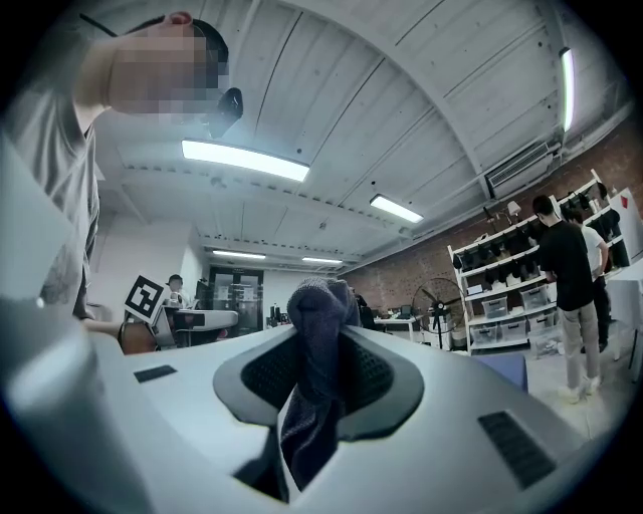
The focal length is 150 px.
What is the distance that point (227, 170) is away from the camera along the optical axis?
5.493ft

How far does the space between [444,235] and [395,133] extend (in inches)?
107.74

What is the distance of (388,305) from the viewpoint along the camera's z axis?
4147 mm

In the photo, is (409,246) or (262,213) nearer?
(262,213)

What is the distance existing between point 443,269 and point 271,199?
12.292ft

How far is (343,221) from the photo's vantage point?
316.3 centimetres

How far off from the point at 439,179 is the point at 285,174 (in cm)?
237.7

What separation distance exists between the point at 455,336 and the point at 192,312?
3618 mm

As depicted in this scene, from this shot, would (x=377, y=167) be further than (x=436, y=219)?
No

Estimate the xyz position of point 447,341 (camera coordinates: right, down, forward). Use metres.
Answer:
(2.370, 1.698, 2.181)

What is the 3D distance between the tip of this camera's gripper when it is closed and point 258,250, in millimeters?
4036

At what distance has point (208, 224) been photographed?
2.77m

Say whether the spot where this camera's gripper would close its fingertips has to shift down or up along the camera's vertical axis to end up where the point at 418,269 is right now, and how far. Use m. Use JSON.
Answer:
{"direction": "down", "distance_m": 0.370}

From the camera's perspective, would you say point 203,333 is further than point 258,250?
No

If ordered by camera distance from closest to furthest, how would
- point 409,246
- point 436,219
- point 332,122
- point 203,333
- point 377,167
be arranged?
point 203,333
point 332,122
point 377,167
point 436,219
point 409,246

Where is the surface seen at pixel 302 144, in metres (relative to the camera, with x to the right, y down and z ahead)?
(-0.227, -1.226, 1.496)

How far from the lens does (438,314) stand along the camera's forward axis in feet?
5.72

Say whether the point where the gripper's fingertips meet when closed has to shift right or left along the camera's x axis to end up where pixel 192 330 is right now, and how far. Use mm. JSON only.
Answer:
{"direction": "left", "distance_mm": 202}

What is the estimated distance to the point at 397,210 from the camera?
7.050 ft

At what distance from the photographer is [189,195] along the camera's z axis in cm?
194.9

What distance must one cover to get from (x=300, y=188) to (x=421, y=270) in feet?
11.06

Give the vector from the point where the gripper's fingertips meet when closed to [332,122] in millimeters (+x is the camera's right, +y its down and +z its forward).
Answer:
(98, -1390, 1181)

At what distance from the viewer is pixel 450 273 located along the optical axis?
2.77 meters

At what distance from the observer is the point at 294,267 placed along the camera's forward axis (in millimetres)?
5318

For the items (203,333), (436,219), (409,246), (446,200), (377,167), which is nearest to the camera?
(203,333)

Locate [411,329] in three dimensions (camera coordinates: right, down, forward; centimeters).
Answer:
(187.9, 164.0, 278.5)

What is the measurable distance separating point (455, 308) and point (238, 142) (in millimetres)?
4391
